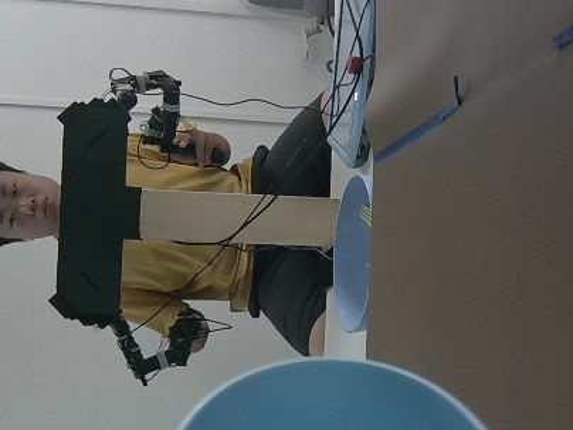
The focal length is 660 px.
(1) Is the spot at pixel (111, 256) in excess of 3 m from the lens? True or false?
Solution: false
